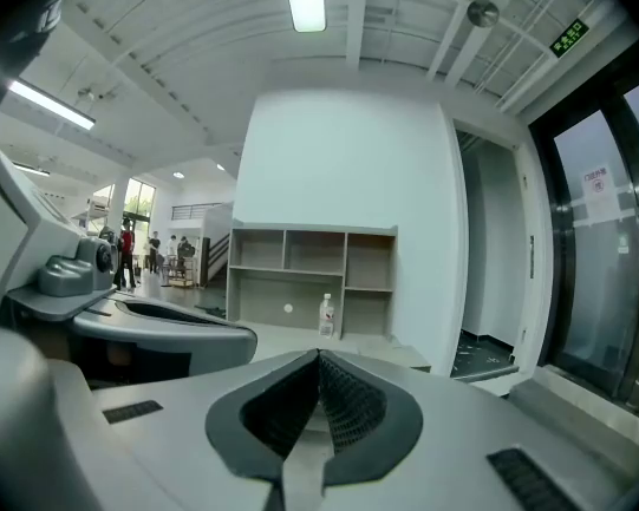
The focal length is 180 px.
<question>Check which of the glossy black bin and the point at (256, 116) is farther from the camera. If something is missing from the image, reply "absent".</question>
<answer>absent</answer>
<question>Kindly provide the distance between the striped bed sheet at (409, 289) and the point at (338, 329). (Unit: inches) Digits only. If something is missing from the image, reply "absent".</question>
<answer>absent</answer>
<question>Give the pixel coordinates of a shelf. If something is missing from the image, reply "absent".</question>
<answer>(312, 280)</answer>
